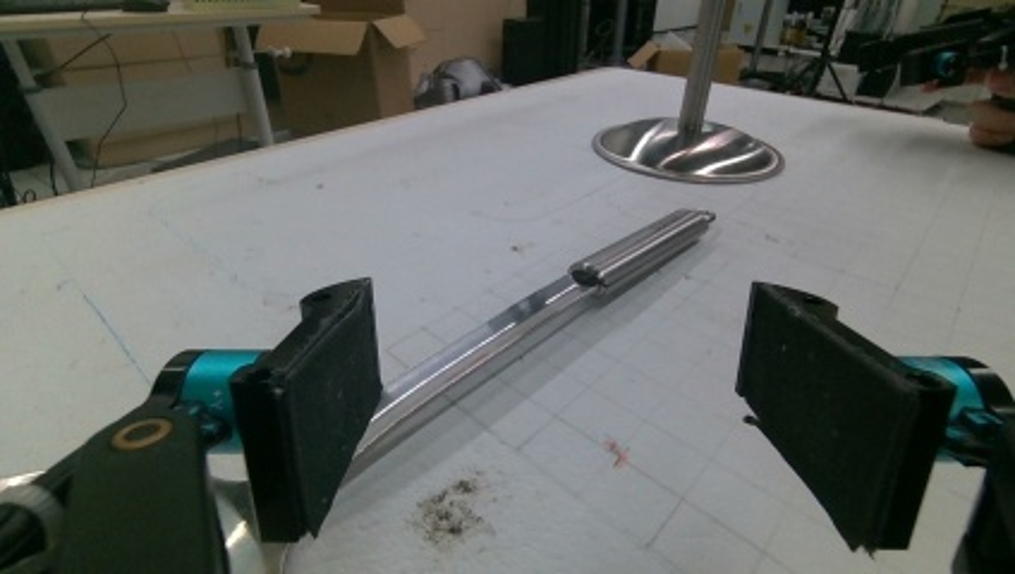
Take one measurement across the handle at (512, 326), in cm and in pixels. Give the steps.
Physical span ≈ 1.9 cm
Opposite edges: (503, 312), (529, 350)
Span in pixels = √((529 − 503)² + (350 − 312)²) = 46 px
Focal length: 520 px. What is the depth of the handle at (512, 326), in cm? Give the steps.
Depth = focal length × physical span / span in pixels = 520 × 1.9 / 46 = 21.5 cm
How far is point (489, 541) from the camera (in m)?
0.140
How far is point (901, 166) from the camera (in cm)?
40.3
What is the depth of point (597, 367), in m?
0.201
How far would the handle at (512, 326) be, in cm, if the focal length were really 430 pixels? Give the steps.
Depth = focal length × physical span / span in pixels = 430 × 1.9 / 46 = 17.8 cm
